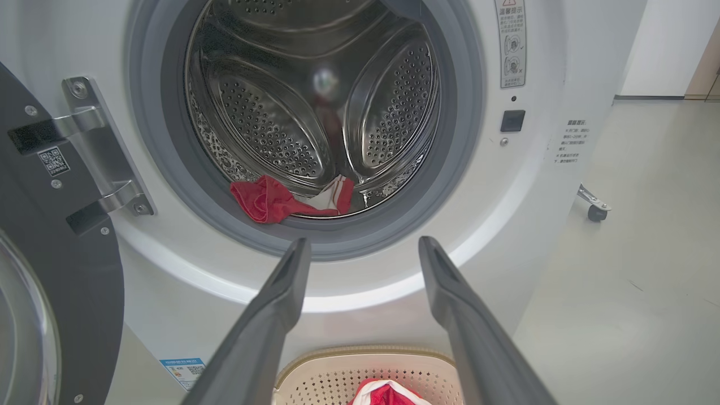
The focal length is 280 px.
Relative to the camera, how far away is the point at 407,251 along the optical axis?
364mm

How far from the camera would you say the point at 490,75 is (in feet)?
0.870

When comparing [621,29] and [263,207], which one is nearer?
[621,29]

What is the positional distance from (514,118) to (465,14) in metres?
0.112

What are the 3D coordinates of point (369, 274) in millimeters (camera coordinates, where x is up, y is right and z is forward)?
(-100, 14, 379)

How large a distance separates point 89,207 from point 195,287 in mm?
167

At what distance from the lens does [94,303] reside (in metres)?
0.238

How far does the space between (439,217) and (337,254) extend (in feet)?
0.469

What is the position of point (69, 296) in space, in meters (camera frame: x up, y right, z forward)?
(-0.079, -0.245, 0.217)

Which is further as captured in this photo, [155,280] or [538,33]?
[155,280]

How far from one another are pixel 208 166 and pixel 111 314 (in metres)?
0.183

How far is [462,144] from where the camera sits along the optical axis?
0.987 ft

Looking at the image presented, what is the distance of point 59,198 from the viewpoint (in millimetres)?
215

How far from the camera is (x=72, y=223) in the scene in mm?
228

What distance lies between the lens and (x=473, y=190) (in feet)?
1.069

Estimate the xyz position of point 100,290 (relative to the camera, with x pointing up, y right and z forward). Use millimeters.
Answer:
(-82, -243, 245)

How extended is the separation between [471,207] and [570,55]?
6.77 inches

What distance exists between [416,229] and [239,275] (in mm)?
245

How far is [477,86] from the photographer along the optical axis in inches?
10.57

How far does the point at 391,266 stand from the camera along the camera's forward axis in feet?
1.226
